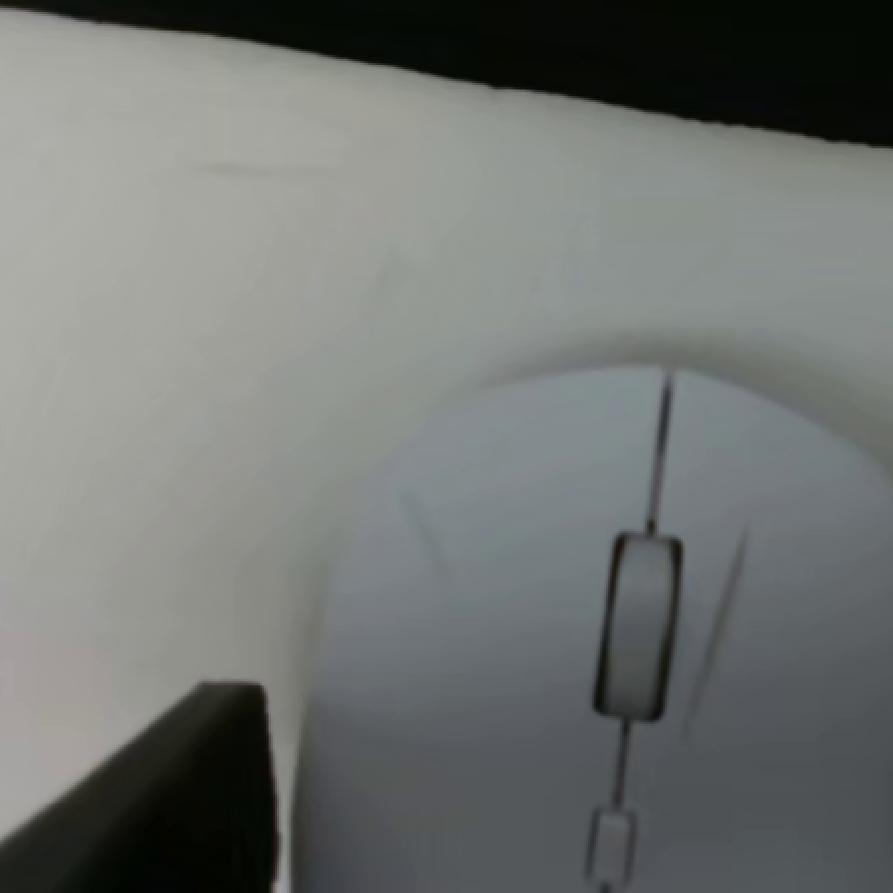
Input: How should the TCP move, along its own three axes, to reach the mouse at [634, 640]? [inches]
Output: left 0.1 inches, up 0.5 inches, back 0.1 inches
